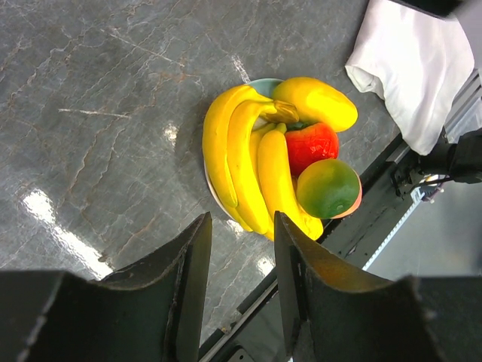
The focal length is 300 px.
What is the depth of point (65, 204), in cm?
30.3
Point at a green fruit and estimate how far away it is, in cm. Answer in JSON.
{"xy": [328, 184], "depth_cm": 32.7}
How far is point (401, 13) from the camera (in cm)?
50.6
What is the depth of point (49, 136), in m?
0.290
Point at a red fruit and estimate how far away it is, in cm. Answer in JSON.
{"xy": [313, 143], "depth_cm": 36.1}
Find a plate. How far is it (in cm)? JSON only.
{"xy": [265, 86], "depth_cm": 39.4}
